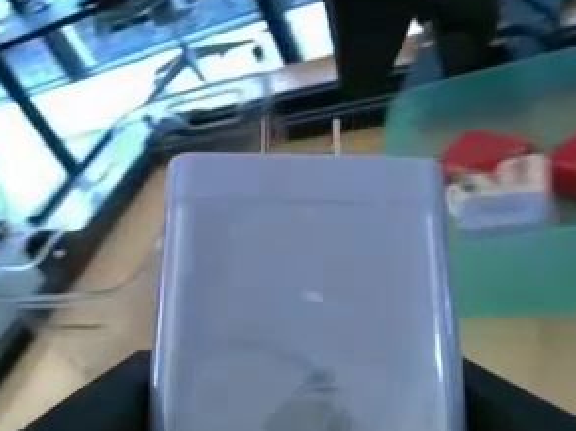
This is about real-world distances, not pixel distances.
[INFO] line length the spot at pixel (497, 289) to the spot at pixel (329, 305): 30 cm
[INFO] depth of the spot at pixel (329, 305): 10 cm
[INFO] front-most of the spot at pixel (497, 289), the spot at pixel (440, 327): The spot at pixel (440, 327)
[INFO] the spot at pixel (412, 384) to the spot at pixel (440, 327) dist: 1 cm
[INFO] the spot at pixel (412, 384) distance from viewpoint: 9 cm
